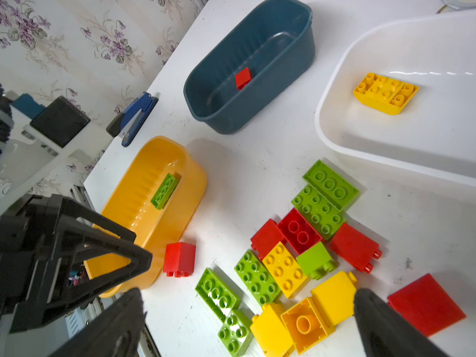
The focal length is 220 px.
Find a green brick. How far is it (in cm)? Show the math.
Position in the image: (250, 269)
Opposite edges: (246, 286), (267, 270)
Apparent span = √((267 - 246)² + (286 - 270)²) = 26 px
Actual span ≈ 3.4 cm
Distance = focal length × actual span / apparent span = 220 × 3.4 / 26 = 28.8 cm
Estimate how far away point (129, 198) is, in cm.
43.5
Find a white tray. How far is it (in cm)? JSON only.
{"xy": [465, 145], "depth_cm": 21.9}
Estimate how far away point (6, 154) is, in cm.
15.9
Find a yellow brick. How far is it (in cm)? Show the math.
Position in the image: (334, 294)
Opposite edges: (320, 309), (355, 287)
Apparent span = √((355 - 320)² + (309 - 287)²) = 41 px
Actual span ≈ 3.8 cm
Distance = focal length × actual span / apparent span = 220 × 3.8 / 41 = 20.4 cm
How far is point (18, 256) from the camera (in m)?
0.135
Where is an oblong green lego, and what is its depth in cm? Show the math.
Position in the image: (317, 209)
Opposite edges: (299, 193), (337, 230)
Apparent span = √((337 - 299)² + (230 - 193)²) = 53 px
Actual span ≈ 6.1 cm
Distance = focal length × actual span / apparent span = 220 × 6.1 / 53 = 25.3 cm
